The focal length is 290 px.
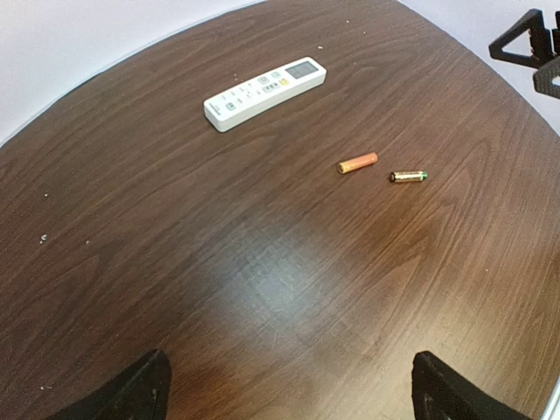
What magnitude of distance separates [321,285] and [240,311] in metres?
0.070

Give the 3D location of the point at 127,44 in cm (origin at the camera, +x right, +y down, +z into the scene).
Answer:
(-22.7, -24.7, 32.5)

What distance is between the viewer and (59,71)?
10.83 inches

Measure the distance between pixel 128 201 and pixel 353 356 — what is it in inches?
9.47

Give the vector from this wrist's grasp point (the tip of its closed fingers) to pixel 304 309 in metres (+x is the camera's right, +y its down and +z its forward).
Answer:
(0.013, 0.020, 0.138)

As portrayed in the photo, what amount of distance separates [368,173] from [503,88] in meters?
0.408

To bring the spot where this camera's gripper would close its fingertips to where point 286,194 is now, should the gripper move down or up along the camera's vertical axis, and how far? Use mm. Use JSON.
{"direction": "up", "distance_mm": 75}

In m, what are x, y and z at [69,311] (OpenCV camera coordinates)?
(-0.190, 0.080, 0.200)

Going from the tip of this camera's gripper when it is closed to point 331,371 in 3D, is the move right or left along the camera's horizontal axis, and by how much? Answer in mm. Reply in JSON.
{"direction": "right", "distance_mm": 34}

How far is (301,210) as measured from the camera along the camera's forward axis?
0.265 m

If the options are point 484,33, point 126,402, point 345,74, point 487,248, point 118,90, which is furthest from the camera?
point 484,33

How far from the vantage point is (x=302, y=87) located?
1.034 feet

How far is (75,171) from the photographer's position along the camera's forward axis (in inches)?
9.90

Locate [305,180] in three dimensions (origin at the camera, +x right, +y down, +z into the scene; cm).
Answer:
(1.7, -3.6, 27.8)

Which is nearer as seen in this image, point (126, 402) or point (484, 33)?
point (126, 402)

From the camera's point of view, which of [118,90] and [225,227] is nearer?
[225,227]

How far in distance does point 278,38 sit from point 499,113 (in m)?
0.373

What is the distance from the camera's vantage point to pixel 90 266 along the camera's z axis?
21.9 cm

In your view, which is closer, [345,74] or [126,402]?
[126,402]

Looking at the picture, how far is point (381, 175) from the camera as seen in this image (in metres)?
0.292

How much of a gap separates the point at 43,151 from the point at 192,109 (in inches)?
7.43

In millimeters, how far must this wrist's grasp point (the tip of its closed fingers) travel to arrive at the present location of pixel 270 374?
133

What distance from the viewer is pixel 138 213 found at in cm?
24.4

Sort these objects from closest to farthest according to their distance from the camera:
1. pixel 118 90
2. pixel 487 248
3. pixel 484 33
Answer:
pixel 487 248 → pixel 118 90 → pixel 484 33

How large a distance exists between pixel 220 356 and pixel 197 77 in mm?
304

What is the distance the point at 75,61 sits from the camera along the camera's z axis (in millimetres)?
284

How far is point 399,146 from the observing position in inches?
12.27
